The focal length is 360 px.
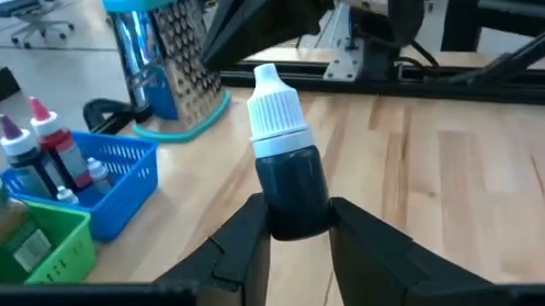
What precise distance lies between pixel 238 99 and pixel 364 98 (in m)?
0.200

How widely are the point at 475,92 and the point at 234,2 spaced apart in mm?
407

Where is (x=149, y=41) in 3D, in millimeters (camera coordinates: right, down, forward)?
(-153, -139, 437)

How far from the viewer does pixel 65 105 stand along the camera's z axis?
2603 mm

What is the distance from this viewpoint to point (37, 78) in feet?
10.132

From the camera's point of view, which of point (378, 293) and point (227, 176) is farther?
point (227, 176)

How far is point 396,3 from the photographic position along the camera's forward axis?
0.197 meters

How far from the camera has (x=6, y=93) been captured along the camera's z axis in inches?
111.02

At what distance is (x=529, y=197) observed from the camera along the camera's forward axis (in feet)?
1.148

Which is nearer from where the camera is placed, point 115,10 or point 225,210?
point 225,210

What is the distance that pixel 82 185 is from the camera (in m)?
0.426

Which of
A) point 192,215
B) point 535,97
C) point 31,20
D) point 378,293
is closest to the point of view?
point 378,293

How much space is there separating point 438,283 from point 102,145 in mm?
432

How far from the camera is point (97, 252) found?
35.1 cm

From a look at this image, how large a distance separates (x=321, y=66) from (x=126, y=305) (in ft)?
1.975

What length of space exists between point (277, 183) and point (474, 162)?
0.380 m

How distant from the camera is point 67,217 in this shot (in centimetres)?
31.7

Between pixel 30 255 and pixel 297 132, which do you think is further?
pixel 30 255

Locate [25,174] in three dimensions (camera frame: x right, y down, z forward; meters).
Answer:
(-0.257, 0.023, 0.363)

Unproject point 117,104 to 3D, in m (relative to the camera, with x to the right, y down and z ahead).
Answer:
(-0.240, -0.075, 0.545)

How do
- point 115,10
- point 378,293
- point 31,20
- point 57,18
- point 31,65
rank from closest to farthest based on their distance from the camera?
point 378,293 → point 115,10 → point 31,65 → point 31,20 → point 57,18

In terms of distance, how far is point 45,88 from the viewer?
2899 millimetres

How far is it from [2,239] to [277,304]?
0.223m
